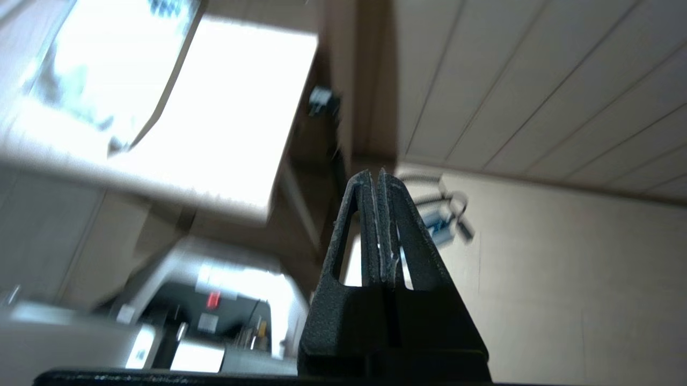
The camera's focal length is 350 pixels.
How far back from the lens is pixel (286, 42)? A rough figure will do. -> Approximately 407 millimetres.
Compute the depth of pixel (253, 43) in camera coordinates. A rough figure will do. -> Estimated at 409 millimetres.
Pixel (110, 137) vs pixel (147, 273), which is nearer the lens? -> Pixel (110, 137) is the nearer one.
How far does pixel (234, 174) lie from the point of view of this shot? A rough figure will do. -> 354 millimetres.
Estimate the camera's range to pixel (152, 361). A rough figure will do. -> About 390 millimetres.
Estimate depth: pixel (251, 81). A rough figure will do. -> Close to 388 millimetres.
